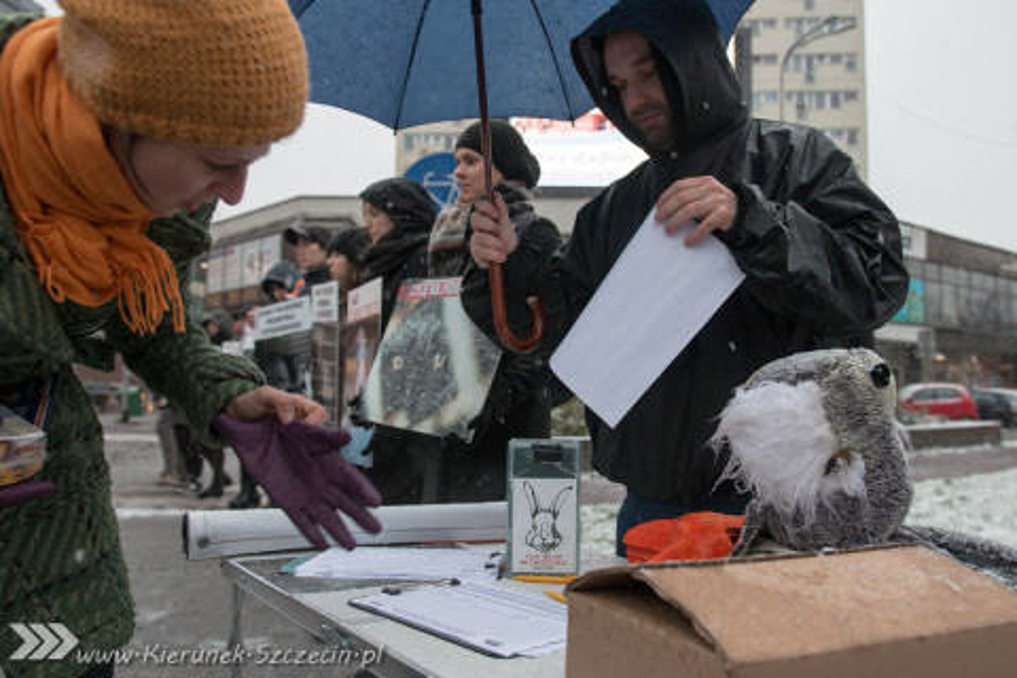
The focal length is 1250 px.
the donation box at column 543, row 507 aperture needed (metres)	0.118
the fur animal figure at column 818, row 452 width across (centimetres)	26.7
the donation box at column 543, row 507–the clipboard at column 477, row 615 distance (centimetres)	34.3
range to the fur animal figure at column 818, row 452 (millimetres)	1702
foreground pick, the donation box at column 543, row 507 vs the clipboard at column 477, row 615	clipboard
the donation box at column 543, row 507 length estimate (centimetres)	22.9
